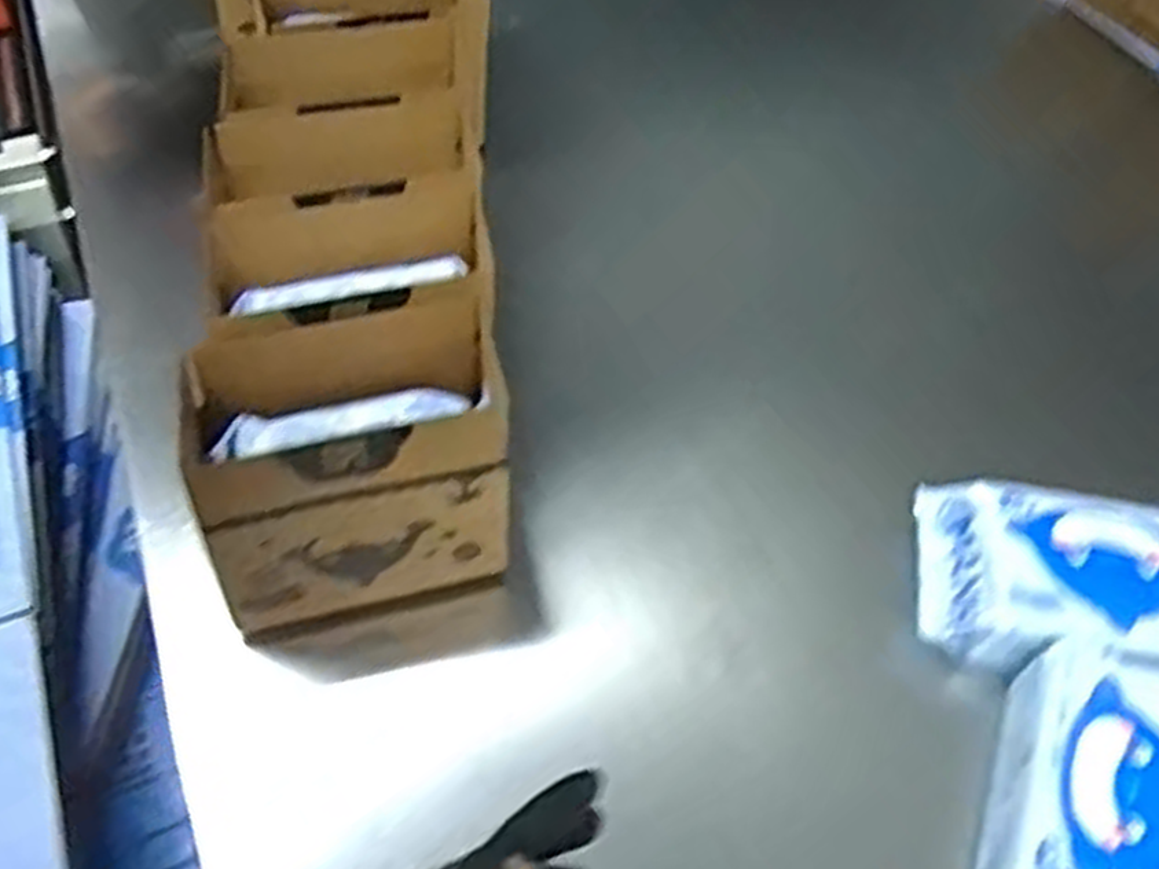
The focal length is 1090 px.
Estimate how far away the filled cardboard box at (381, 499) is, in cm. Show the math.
Opposite edges: (376, 311), (376, 664)
Real size: about 23.6 cm
Size in the image = 664 - 311 = 353 px
Depth = focal length * real size / size in the image = 1090 * 23.6 / 353 = 72.9 cm
